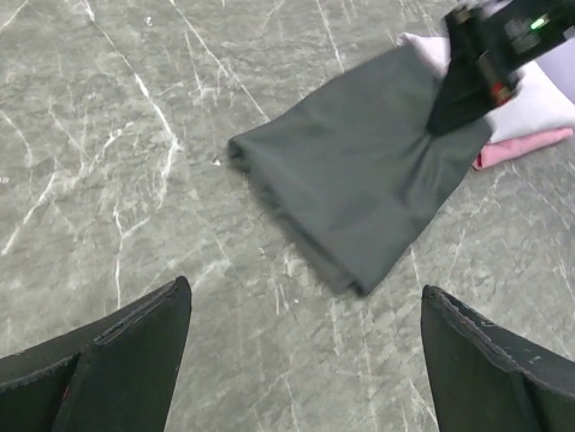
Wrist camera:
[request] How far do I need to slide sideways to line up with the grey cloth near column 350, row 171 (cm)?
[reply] 3.1 cm right
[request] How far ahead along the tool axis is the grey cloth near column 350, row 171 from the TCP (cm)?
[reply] About 29.5 cm
